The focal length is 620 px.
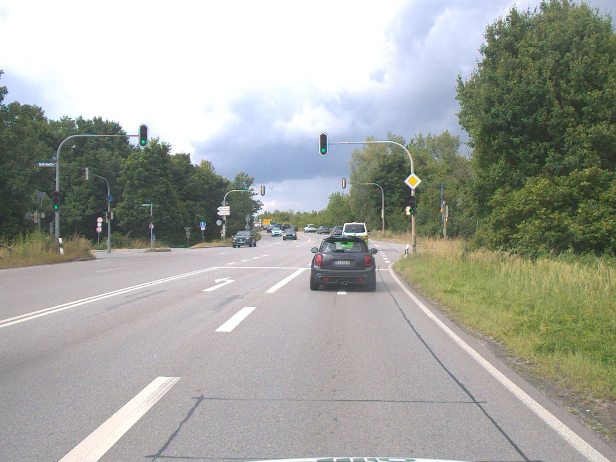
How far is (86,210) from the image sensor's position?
69327 mm

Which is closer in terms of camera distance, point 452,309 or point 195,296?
point 452,309

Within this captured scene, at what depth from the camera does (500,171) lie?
25439 millimetres

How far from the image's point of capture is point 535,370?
22.6ft

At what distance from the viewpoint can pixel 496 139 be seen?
85.3 ft

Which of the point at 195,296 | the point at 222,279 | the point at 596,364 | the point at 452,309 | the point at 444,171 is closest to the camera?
the point at 596,364

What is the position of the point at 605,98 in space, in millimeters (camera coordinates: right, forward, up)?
(11456, 23440, 4851)

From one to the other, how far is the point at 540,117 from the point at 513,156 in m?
2.23

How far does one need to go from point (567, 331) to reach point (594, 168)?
15769 millimetres

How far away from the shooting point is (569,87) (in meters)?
23.6

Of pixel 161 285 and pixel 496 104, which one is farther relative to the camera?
pixel 496 104

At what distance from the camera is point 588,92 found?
22958 mm

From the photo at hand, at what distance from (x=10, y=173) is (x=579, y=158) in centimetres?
2753

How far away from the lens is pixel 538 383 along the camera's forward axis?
20.8 ft

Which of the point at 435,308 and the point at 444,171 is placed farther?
the point at 444,171

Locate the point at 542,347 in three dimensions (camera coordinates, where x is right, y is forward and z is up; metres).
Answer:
(2.97, 7.77, -1.41)

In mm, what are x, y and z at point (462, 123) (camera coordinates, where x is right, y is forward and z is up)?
(7166, 28510, 4735)

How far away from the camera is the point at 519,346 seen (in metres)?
8.17

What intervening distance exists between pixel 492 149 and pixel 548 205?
3.99 metres

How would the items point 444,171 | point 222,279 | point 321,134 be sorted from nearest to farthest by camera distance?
point 222,279
point 321,134
point 444,171

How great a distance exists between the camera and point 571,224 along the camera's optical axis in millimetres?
22262

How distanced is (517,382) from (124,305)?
8.81m

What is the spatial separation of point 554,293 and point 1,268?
20.0m
